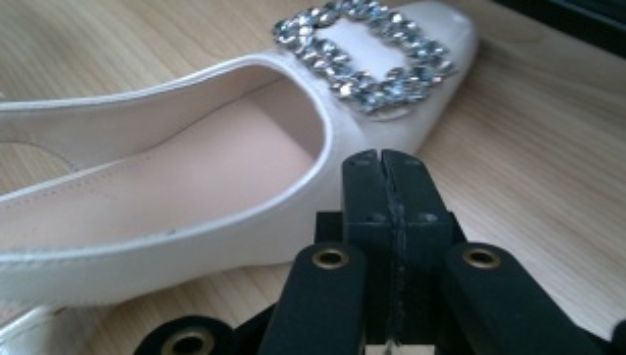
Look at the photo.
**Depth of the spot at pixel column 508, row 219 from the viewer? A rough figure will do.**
About 14 centimetres

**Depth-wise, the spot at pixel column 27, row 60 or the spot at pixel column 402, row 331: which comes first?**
The spot at pixel column 402, row 331

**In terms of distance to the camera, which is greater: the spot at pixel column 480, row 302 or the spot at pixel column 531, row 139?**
The spot at pixel column 531, row 139

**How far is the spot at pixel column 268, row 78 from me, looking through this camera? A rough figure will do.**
About 17 centimetres

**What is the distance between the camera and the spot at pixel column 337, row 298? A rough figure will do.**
About 6 centimetres

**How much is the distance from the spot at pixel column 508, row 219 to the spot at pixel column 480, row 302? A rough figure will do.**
About 9 centimetres

